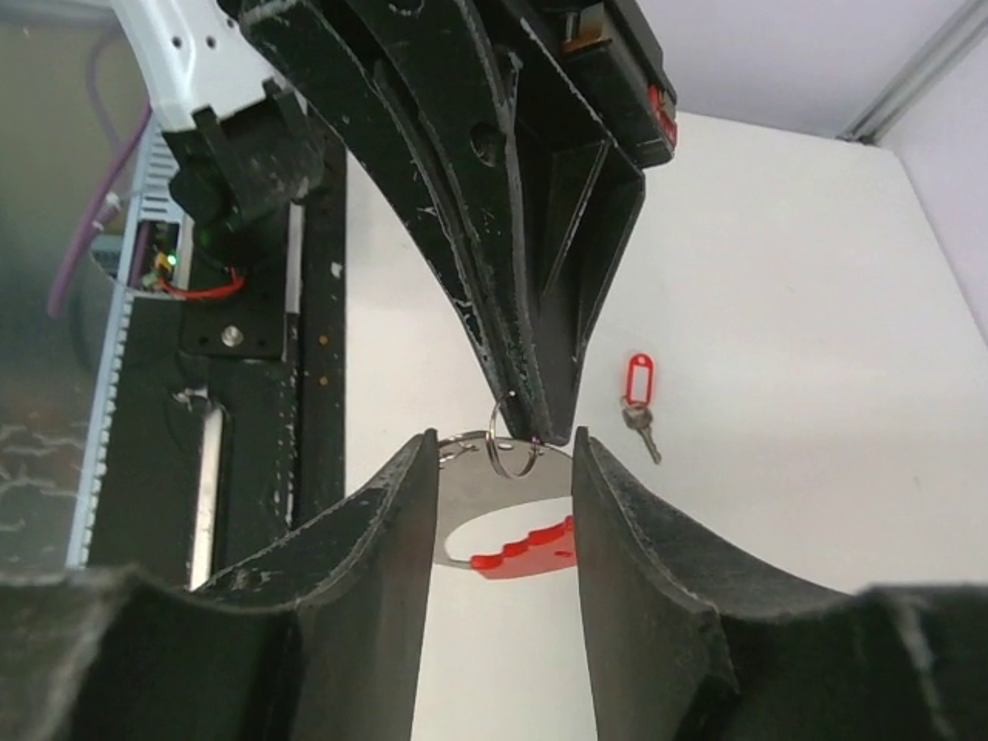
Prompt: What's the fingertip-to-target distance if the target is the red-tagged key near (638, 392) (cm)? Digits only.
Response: 43.5

